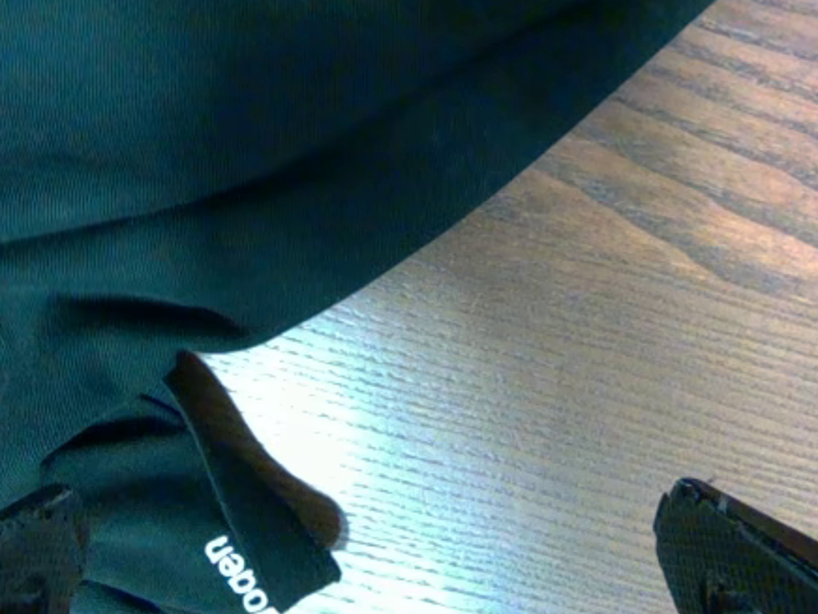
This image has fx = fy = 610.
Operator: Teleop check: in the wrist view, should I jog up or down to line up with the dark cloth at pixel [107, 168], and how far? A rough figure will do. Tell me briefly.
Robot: 33 millimetres up.
